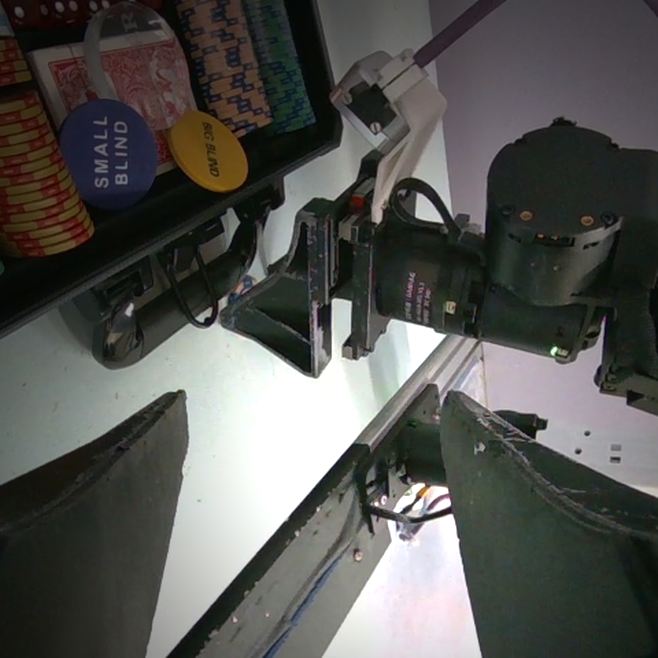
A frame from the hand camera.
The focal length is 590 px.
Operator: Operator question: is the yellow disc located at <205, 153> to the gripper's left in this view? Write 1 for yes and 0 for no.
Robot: 1
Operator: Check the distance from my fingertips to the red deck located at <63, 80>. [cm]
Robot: Roughly 19 centimeters.
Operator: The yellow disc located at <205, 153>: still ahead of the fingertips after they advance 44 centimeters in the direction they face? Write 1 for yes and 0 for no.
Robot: 0
